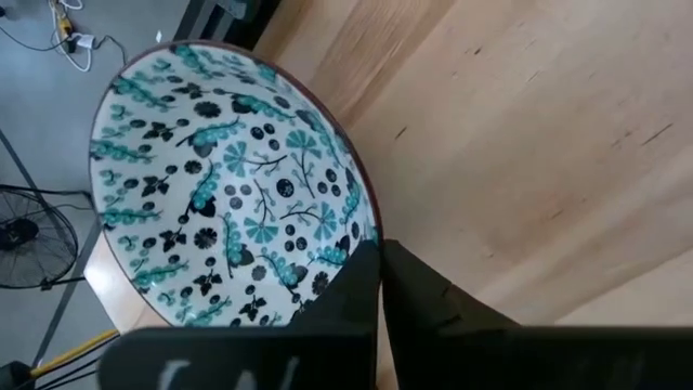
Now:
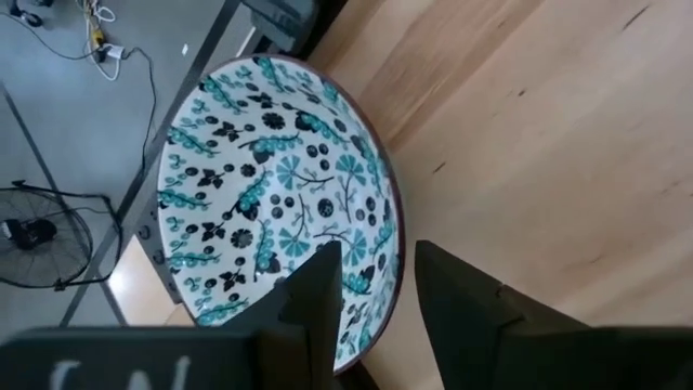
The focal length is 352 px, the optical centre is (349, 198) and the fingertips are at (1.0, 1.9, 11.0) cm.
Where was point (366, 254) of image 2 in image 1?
[337, 224]
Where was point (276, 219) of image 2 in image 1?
[237, 210]
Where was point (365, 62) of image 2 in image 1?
[323, 28]
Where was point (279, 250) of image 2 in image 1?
[248, 240]
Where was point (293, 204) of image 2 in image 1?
[251, 190]
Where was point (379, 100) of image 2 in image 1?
[338, 67]
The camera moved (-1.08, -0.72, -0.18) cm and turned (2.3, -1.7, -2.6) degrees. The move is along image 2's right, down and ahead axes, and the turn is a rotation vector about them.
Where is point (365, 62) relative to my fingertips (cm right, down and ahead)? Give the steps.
Match in image 1: (323, 28)
Lens distortion: small
Corrected for the turn = (323, 28) rotated by (-2.3, 1.7, 2.6) degrees = (341, 45)
Disparity in x = 341 - 365 = -24 px
Pixels from centre = 341 - 349 = -8 px
Depth = (focal length * move right - pixels from centre * move ahead) / disparity = (352 * (-1.08) - (-8) * (-0.18)) / (-24) = (-380.16 - 1.44) / (-24) = -381.6 / (-24) = 15.9 cm
Right of the camera = (x - centre x) * depth / focal length = (365 - 349) * 15.9 / 352 = 0.7 cm
Down from the camera = (y - centre y) * depth / focal length = (62 - 198) * 15.9 / 352 = -6.1 cm
Offset = (right, down, depth) - fingertips = (0.7, -6.1, 15.9) - (1.0, 1.9, 11.0) = (-0.3, -8.0, 4.9) cm
Would the fingertips close on that exact spot? no
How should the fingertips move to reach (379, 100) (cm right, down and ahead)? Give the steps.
Match in image 1: (338, 67)
Lens distortion: small
Corrected for the turn = (338, 67) rotated by (-2.3, 1.7, 2.6) degrees = (354, 83)
Disparity in x = 354 - 379 = -25 px
Pixels from centre = 354 - 349 = 5 px
Depth = (focal length * move right - pixels from centre * move ahead) / disparity = (352 * (-1.08) - 5 * (-0.18)) / (-25) = (-380.16 - (-0.9)) / (-25) = -379.26 / (-25) = 15.2 cm
Right of the camera = (x - centre x) * depth / focal length = (379 - 349) * 15.2 / 352 = 1.3 cm
Down from the camera = (y - centre y) * depth / focal length = (100 - 198) * 15.2 / 352 = -4.2 cm
Offset = (right, down, depth) - fingertips = (1.3, -4.2, 15.2) - (1.0, 1.9, 11.0) = (0.3, -6.1, 4.2) cm
Would the fingertips close on that exact spot? no
